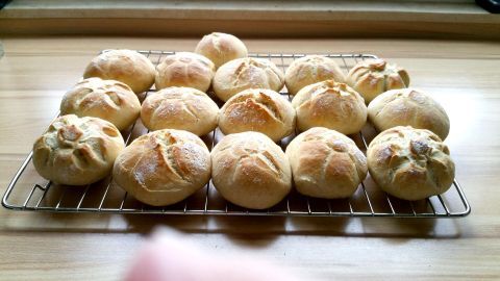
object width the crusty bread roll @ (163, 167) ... 9.2 cm
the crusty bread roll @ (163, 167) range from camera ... 54.2 cm
